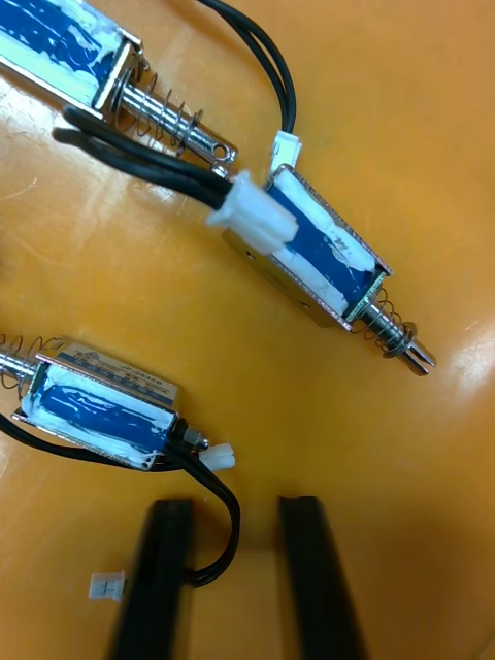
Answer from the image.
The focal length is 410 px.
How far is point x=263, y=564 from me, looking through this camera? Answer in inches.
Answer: 4.2 inches
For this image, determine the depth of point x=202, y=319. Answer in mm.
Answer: 91 millimetres
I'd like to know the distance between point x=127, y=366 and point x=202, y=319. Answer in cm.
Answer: 2.0 centimetres
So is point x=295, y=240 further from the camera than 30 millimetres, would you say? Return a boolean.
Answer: true
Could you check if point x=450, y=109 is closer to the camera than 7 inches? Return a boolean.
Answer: true
